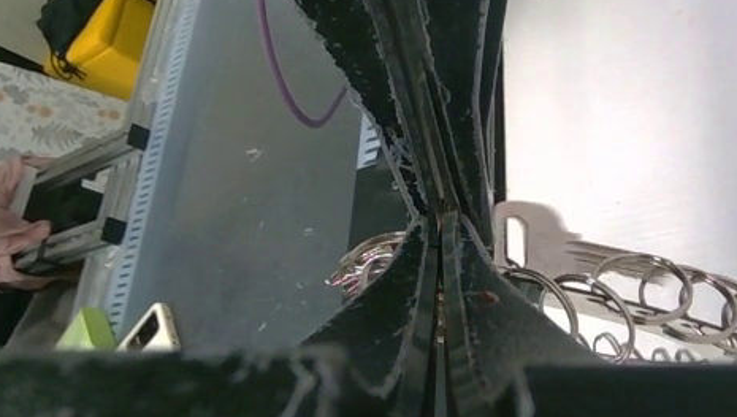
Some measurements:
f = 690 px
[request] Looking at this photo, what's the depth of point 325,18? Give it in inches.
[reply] around 5.0 in
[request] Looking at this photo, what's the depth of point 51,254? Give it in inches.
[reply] around 36.5 in
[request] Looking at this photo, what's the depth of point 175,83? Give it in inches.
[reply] around 35.4 in
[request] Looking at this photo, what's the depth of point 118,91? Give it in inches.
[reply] around 99.1 in
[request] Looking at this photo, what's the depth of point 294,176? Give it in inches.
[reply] around 26.0 in
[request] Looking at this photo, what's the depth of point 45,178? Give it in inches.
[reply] around 40.1 in
